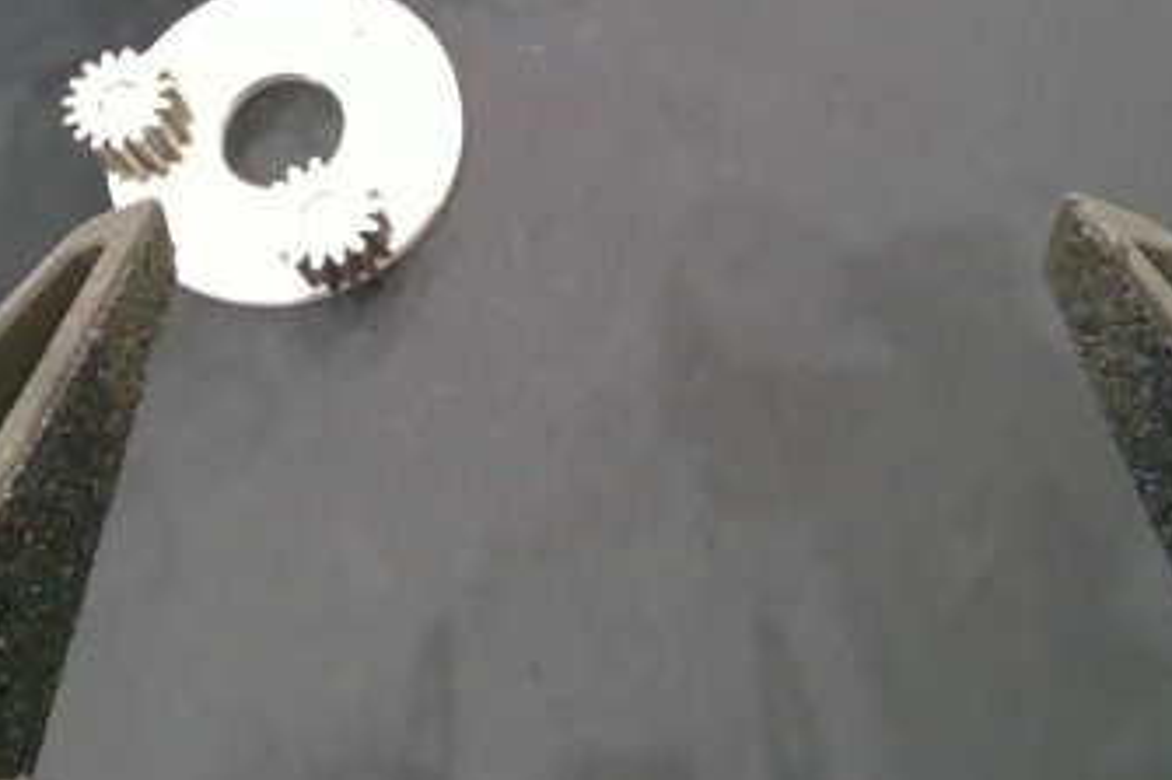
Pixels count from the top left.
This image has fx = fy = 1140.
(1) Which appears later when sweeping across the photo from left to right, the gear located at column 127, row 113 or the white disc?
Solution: The white disc.
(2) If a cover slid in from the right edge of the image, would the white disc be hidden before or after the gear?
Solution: Before.
